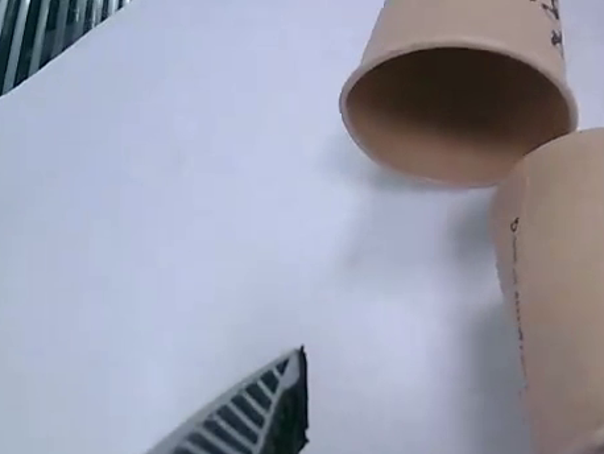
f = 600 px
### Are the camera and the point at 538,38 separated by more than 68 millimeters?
yep

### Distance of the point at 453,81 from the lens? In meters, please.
0.212 meters

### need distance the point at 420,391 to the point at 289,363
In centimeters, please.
8.9 centimeters

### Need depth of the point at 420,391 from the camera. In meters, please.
0.201 meters

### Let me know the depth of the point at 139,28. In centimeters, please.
33.1 centimeters

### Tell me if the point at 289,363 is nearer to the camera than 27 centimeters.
yep

